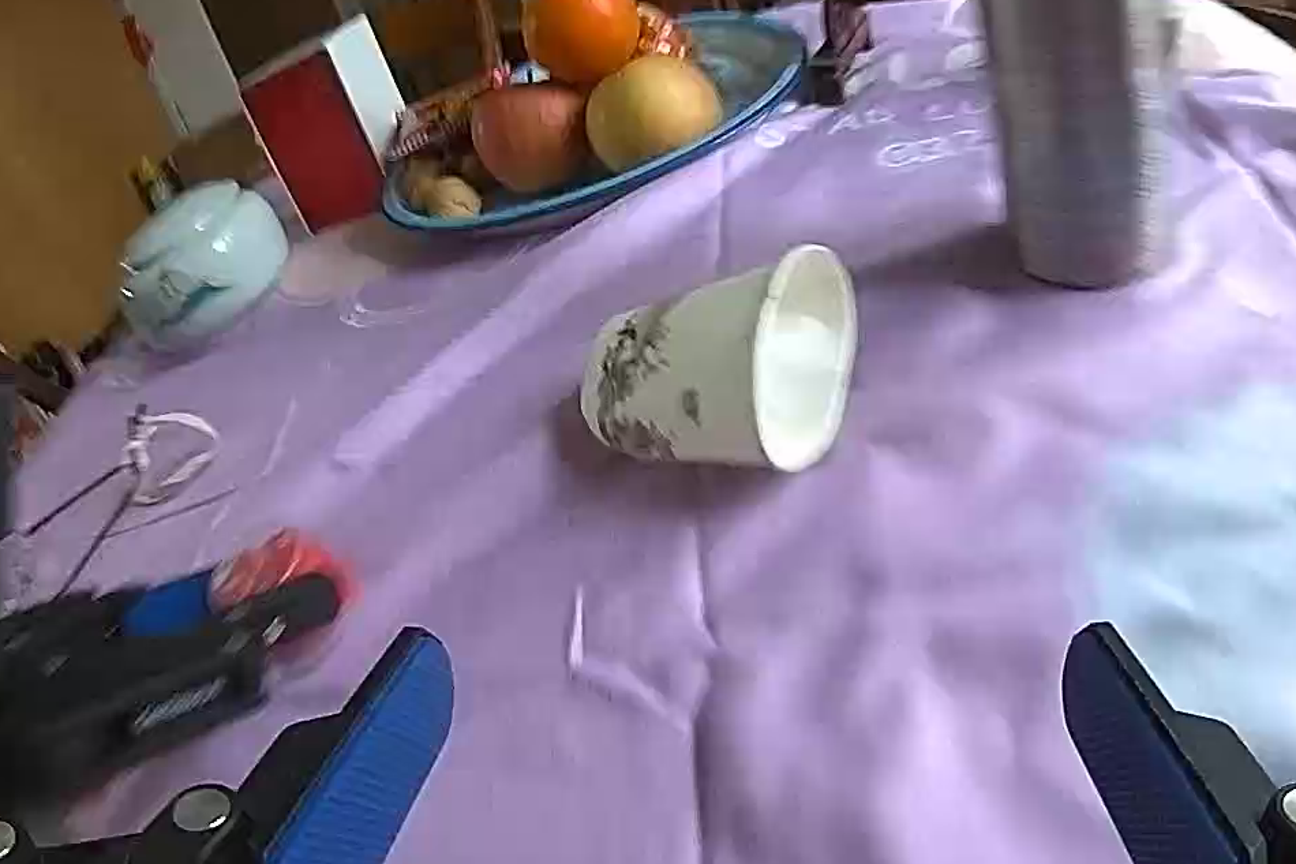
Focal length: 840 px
[request] How wide must the gripper open to fit around the white paper cup?
[reply] approximately 0.062 m
[request] From this vantage point, how far off is the white paper cup?
[reply] approximately 0.264 m
[request] Measure longest side of the white paper cup.
[reply] approximately 0.096 m
